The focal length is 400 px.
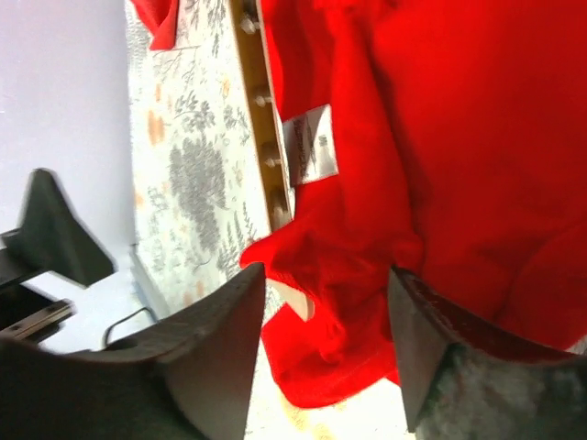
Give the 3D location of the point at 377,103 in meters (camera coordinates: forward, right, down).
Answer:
(0.140, 0.030, -0.041)

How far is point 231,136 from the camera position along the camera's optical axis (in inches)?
11.76

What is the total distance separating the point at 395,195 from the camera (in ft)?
0.446

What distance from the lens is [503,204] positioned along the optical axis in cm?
11.4

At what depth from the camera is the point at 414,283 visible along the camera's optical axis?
11.6 centimetres

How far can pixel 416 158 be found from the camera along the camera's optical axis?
137mm

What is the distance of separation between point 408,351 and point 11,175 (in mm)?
643

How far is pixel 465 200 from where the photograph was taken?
12.4 centimetres

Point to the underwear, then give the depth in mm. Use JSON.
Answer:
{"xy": [486, 156], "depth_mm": 116}

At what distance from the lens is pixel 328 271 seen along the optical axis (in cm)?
14.4

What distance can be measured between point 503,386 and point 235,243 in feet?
0.905

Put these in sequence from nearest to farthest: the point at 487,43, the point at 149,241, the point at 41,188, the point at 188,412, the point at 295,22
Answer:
the point at 188,412, the point at 487,43, the point at 295,22, the point at 41,188, the point at 149,241

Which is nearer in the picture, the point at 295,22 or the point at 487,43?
the point at 487,43

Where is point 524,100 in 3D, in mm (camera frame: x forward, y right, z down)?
(105, 64, -33)

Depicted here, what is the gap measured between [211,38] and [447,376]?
30.5cm

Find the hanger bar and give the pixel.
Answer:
[260, 110]

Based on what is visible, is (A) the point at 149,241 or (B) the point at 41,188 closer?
(B) the point at 41,188

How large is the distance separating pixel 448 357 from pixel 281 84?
0.147 meters

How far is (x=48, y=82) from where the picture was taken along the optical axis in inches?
22.08
